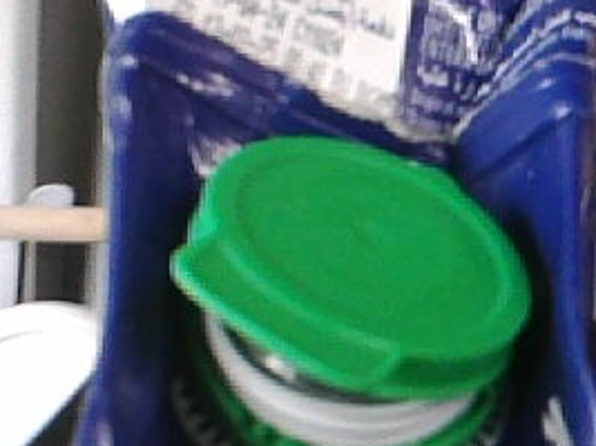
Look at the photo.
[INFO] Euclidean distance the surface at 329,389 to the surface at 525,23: 5.7 centimeters.
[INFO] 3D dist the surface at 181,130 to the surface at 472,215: 3.0 centimeters.
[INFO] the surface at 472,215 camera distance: 10.2 centimeters.
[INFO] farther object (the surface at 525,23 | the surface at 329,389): The surface at 525,23.
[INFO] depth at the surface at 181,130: 10.9 centimeters.
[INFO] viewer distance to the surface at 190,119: 11.0 centimeters.
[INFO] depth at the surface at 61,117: 59.2 centimeters.
